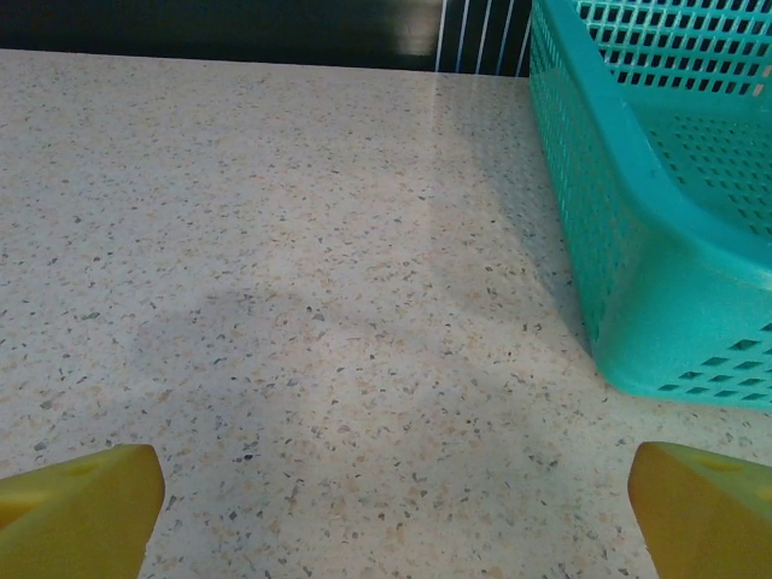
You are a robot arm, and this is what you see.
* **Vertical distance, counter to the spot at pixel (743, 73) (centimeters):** 3
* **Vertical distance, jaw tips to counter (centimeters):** 8
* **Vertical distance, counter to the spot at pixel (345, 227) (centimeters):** 0
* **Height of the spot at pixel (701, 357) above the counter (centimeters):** 5
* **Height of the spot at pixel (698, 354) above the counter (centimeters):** 5
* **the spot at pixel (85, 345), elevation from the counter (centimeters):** 0
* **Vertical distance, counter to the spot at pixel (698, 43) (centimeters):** 5
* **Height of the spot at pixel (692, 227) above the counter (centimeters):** 11
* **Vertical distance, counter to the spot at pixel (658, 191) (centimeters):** 10
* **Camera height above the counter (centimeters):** 17
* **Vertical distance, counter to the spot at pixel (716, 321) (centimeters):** 7
